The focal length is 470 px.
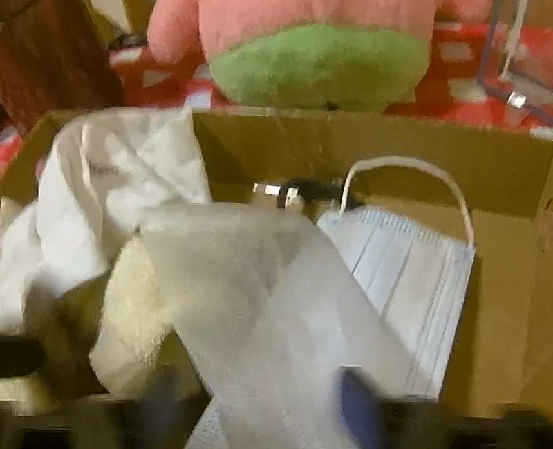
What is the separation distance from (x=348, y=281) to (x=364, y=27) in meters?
0.157

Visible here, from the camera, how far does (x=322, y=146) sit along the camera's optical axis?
0.275 m

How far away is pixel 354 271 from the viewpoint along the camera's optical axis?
0.225m

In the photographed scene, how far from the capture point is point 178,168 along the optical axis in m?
0.273

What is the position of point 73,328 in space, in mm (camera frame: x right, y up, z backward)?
(-101, -51, -221)

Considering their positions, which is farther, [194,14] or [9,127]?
[9,127]

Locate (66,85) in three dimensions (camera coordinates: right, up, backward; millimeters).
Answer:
(-175, 120, -368)

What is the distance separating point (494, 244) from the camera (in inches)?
10.03

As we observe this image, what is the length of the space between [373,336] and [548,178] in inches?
5.13

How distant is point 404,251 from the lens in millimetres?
238

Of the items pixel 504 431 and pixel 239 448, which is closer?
pixel 504 431

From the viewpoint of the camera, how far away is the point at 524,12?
0.903 feet

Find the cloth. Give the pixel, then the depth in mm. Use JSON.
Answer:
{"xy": [91, 202], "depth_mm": 232}

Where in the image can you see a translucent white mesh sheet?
(277, 305)

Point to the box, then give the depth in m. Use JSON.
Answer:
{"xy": [548, 228], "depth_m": 0.215}

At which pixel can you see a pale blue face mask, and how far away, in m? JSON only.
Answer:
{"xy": [414, 267], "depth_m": 0.228}

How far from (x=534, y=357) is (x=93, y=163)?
0.795 feet

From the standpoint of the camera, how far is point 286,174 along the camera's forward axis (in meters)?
0.301

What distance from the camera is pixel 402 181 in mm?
274

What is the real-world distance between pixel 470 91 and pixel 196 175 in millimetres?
218

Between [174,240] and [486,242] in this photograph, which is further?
[486,242]
